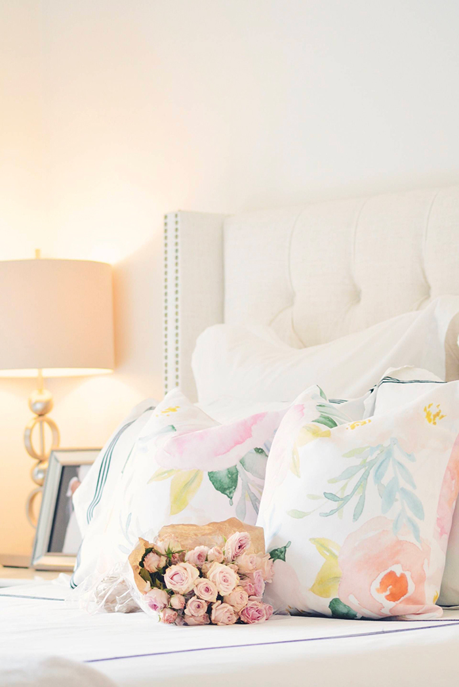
Input: Say the depth of the kraft paper wrapping. Roughly is fine.
Output: Somewhere near 1.8 metres.
Input: Could you estimate how far the gold lamp base is from the camera? Roughly is fine.
Output: The camera is 3.1 metres from the gold lamp base.
Input: Which of these is closer to the viewer: the bouquet of pink roses or the photograph in frame?
Output: The bouquet of pink roses is closer to the camera.
Input: Okay, and how long is the photograph in frame? Roughly is fine.
Output: Looks like 0.3 metres.
